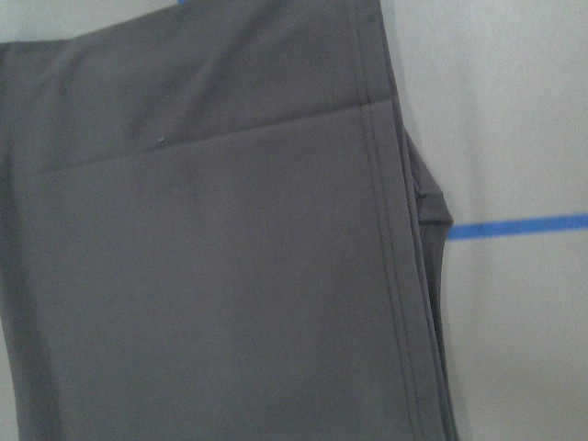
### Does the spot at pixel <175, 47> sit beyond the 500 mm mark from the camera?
Nope

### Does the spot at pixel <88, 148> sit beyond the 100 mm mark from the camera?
Yep

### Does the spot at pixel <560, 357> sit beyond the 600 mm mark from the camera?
Nope

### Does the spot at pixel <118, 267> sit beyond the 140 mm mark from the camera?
Yep

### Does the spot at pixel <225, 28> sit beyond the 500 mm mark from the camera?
Nope

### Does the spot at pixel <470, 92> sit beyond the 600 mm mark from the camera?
Nope

